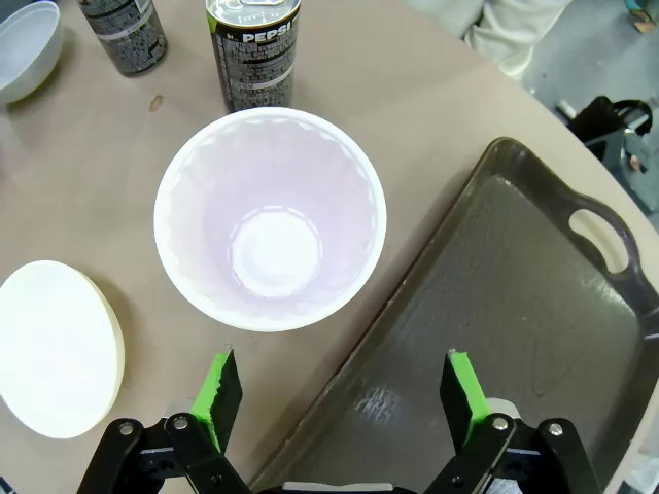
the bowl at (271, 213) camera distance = 24.7 centimetres
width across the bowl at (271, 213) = 9.8 centimetres
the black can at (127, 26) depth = 20.0 centimetres
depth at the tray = 26.9 centimetres
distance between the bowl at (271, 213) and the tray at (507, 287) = 18.5 centimetres
